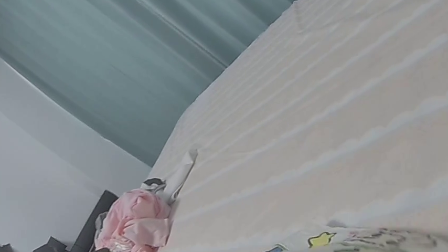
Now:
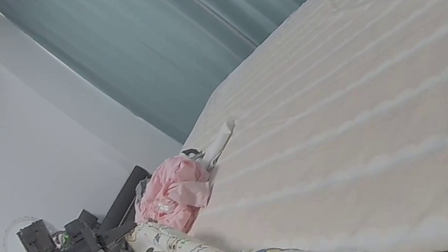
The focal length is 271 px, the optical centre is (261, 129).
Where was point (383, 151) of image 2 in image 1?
[347, 204]
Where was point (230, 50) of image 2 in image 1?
[201, 73]
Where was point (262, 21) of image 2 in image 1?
[233, 43]
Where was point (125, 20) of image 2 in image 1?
[92, 41]
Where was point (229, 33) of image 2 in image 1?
[200, 55]
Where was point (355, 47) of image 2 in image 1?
[320, 73]
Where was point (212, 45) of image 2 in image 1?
[181, 67]
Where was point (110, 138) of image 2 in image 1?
[79, 162]
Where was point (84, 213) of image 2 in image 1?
[52, 240]
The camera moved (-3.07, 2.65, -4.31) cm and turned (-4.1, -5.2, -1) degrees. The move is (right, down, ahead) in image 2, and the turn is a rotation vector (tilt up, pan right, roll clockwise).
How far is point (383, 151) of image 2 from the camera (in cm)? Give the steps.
Same point in image 1: (347, 204)
Lens distortion: too large to triangulate
Depth ≈ 25.5 cm
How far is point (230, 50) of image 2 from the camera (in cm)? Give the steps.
Same point in image 1: (201, 73)
Lens distortion: small
Corrected for the turn = (201, 73) rotated by (4.1, 5.2, 1) degrees = (227, 53)
Parallax in x = 227 - 230 = -3 px, too small to triangulate
Depth ≈ 176.3 cm
